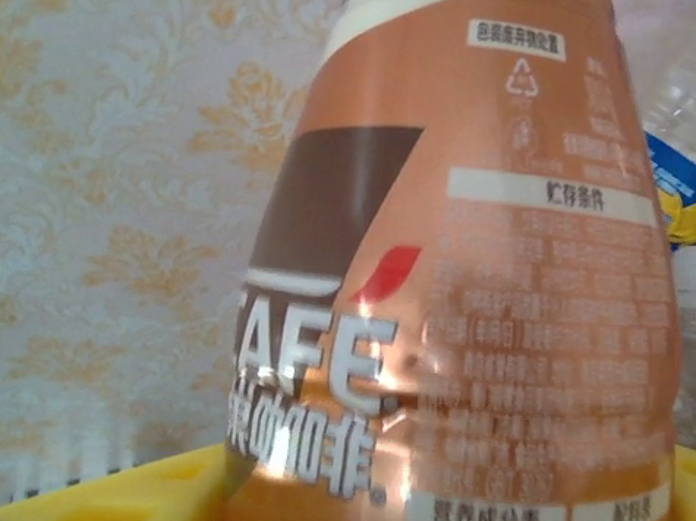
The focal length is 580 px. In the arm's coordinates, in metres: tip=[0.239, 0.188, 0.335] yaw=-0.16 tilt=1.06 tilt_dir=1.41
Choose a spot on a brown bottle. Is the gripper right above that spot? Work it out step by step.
Brown bottle: pixel (474, 256)
Where the gripper would land: (435, 470)
Gap right in the picture ≈ 0.005 m
Gap up in the picture ≈ 0.010 m
Picture right, in the arm's axes = (cos(yaw), sin(yaw)) = (cos(-0.16), sin(-0.16)) = (0.987, -0.159)
Picture up, in the arm's axes = (-sin(yaw), cos(yaw)) = (0.159, 0.987)
Move = gap right · picture right + gap up · picture up = 0.005 · (0.987, -0.159) + 0.010 · (0.159, 0.987) = (0.007, 0.009) m
Goal = tip + move = (0.239, 0.188) + (0.007, 0.009) = (0.246, 0.197) m
Distance to move = √(0.007² + 0.009²) = 0.011 m
Lined up (within 0.02 m)? 0.011 < 0.02, so yes
